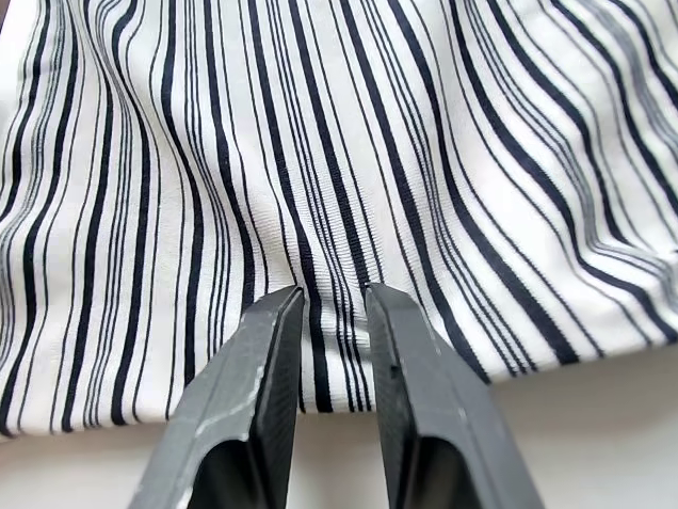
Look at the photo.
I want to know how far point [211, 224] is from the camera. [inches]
4.6 inches.
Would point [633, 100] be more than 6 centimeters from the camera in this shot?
Yes.
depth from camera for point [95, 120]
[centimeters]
13.4 centimeters.
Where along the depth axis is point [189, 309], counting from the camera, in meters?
0.110 meters.
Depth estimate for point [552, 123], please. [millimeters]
110 millimeters.
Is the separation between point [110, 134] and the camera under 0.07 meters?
No.
